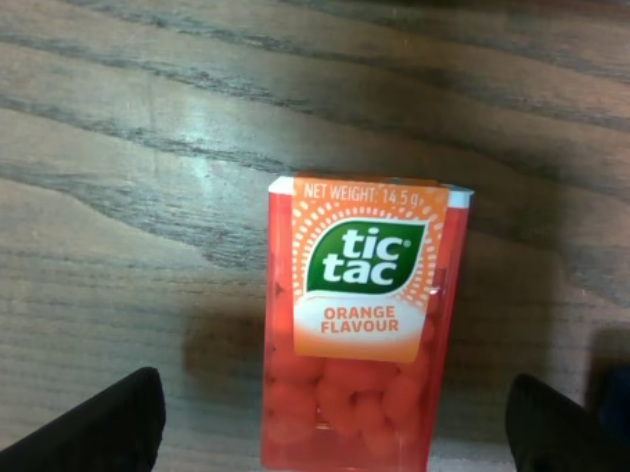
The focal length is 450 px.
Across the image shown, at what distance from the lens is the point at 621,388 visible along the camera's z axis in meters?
0.096

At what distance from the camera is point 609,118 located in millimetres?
92

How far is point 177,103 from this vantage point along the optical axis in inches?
3.72

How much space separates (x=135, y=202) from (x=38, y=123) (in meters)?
0.026

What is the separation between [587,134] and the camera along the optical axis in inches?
3.63

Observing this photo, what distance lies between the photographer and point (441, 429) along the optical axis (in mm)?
107

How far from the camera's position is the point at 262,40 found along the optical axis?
0.091 metres

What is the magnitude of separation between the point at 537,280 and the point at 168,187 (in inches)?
3.32

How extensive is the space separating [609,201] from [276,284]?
74 millimetres

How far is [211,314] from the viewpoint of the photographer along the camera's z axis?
0.103 metres

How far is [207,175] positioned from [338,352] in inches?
1.83

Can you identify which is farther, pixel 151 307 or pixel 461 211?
pixel 151 307

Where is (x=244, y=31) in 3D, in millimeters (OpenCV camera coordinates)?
(-14, -42, 91)

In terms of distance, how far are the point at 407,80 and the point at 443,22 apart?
1.3cm

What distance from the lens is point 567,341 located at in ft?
0.333

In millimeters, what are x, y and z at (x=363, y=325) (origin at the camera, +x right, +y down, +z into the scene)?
(10, 18, 87)

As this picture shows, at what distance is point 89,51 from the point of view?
0.305 ft

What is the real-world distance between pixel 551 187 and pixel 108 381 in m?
0.110

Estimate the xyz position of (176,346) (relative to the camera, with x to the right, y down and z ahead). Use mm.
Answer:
(-32, 26, 105)
